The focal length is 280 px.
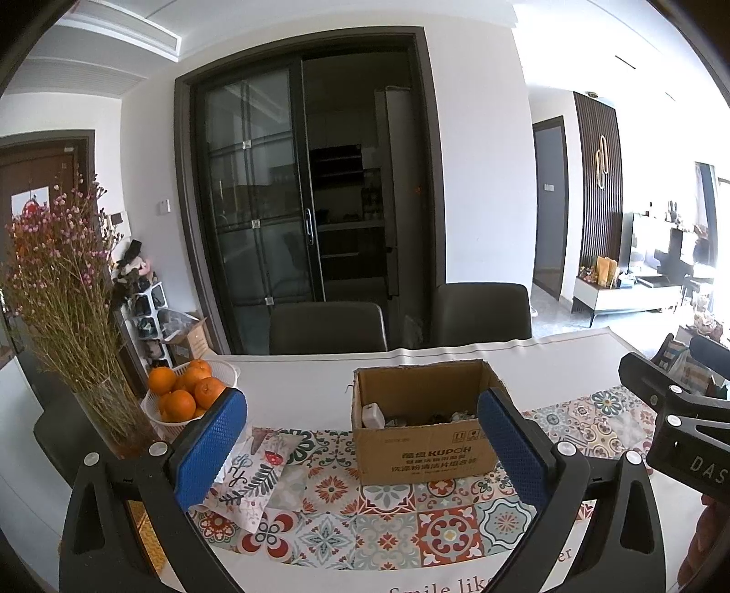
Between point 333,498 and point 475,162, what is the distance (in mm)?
1555

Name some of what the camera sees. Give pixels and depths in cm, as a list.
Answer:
- patterned paper packet (256, 475): 36.9 cm
- patterned tile runner (388, 524): 33.0 cm
- white adapter-like block (373, 414): 46.1 cm
- open brown cardboard box (424, 449): 35.0 cm

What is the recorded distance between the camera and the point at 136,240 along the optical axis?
1458mm

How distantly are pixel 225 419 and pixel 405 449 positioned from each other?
318 mm

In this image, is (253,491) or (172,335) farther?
(172,335)

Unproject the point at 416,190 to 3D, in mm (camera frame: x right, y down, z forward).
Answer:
(325, -713, 1549)

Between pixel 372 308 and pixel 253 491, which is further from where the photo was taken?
pixel 372 308

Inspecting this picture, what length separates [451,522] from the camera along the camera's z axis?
31.7cm

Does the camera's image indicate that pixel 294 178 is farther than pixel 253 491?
Yes

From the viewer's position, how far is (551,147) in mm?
2385

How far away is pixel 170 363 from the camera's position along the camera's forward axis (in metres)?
1.632

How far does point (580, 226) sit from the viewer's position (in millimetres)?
2074

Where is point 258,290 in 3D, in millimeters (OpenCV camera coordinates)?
(-663, -128, 1724)

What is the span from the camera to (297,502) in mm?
371

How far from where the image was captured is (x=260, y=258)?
1.637 meters

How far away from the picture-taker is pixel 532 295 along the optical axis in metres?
2.862

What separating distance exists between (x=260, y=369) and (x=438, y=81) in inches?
62.20

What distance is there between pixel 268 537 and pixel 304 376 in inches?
17.10
